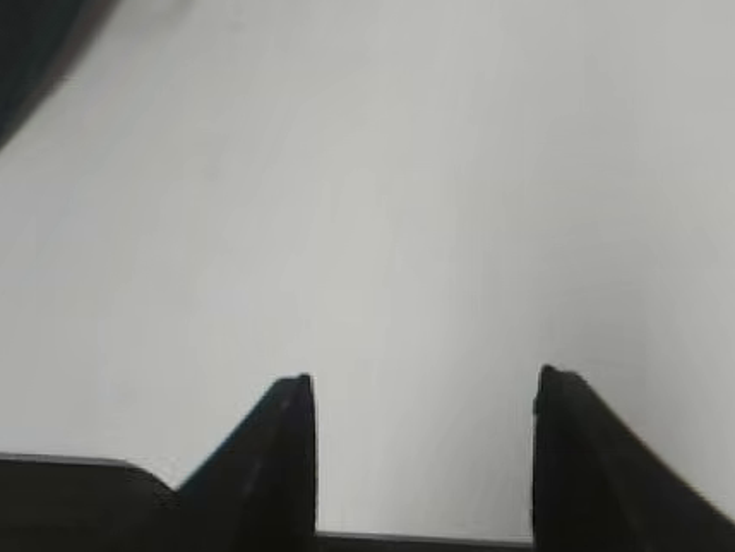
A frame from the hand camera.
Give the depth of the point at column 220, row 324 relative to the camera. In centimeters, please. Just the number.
40.7
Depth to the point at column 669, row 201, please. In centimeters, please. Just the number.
40.8
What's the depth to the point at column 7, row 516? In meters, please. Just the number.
0.376
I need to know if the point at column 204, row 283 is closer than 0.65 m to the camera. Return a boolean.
true
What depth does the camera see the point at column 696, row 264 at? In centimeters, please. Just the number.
39.1
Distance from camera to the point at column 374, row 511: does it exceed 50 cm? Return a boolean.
false
